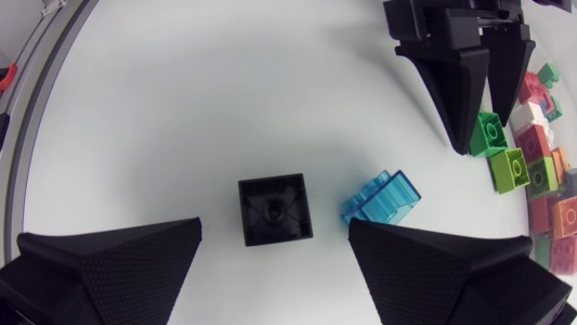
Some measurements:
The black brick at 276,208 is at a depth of 114 mm.
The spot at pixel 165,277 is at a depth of 70 mm.
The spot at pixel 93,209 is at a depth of 125 mm.
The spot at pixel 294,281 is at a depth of 123 mm.
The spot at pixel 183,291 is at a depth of 116 mm.
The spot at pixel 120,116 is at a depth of 148 mm.
